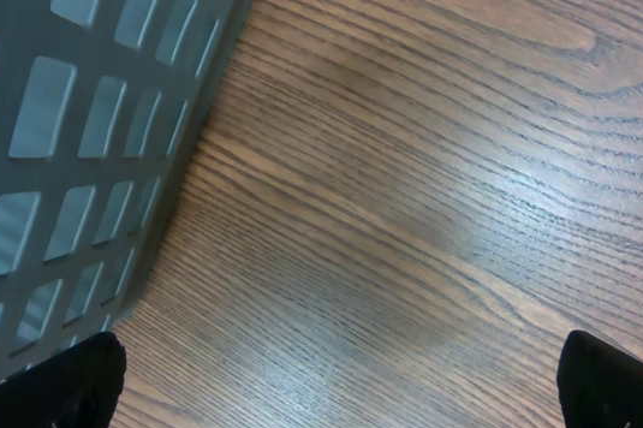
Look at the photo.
- need to line up on the grey plastic basket @ (82, 77), how much each way
(1) right: 6.9 cm, down: 6.0 cm (2) right: 6.9 cm, up: 6.0 cm (3) left: 6.9 cm, up: 6.0 cm (4) left: 6.9 cm, down: 6.0 cm
- (3) left: 6.9 cm, up: 6.0 cm
